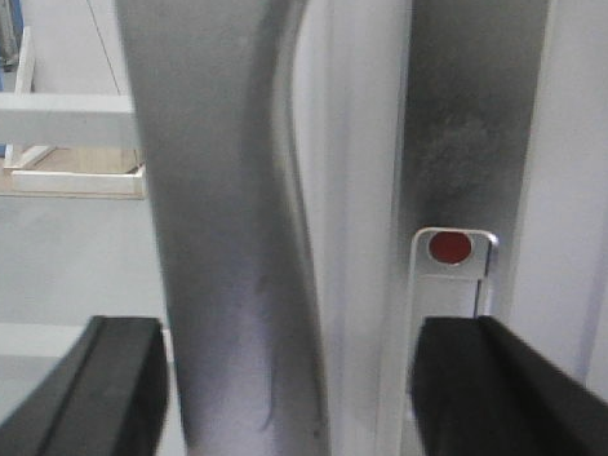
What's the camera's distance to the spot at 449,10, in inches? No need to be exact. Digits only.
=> 6
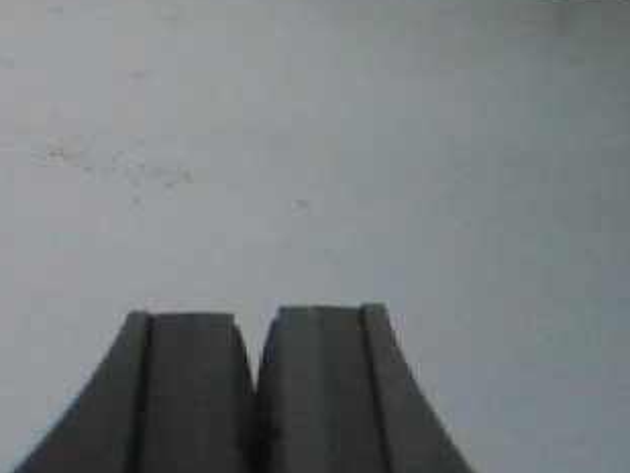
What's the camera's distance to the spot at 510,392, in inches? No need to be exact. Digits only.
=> 62
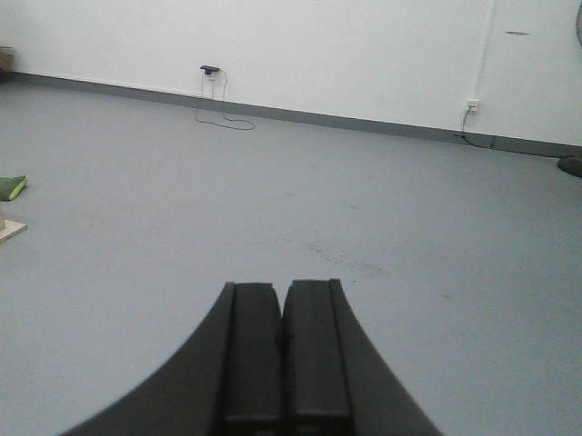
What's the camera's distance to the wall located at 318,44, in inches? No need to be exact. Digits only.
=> 133
